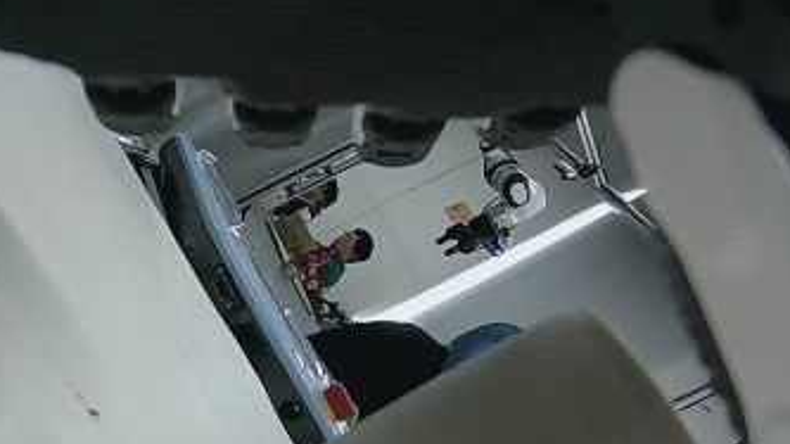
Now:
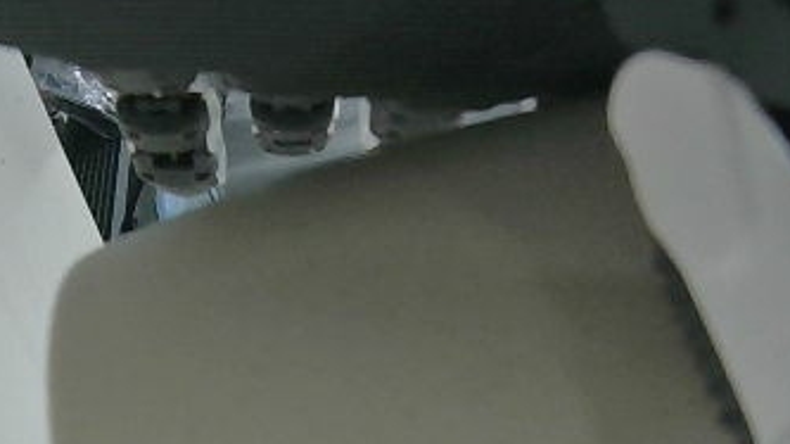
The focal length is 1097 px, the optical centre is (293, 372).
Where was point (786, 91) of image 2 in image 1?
on the gripper
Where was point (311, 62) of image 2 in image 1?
on the gripper
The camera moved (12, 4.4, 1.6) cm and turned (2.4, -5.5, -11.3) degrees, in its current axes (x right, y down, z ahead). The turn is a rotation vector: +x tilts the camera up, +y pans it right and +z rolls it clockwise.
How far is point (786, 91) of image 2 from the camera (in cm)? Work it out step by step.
Same point in image 1: it moves with the camera, so can't triangulate
Depth: about 7.1 cm
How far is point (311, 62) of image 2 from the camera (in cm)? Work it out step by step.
Same point in image 1: it moves with the camera, so can't triangulate
Depth: about 9.4 cm
